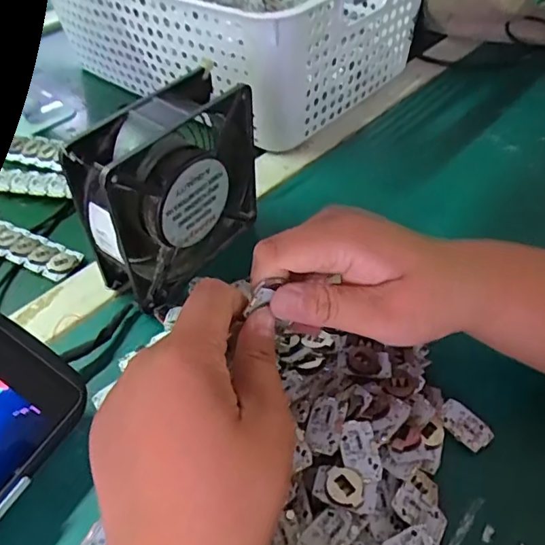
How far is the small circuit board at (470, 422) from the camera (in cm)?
30.1
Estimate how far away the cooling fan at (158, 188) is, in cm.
35.5
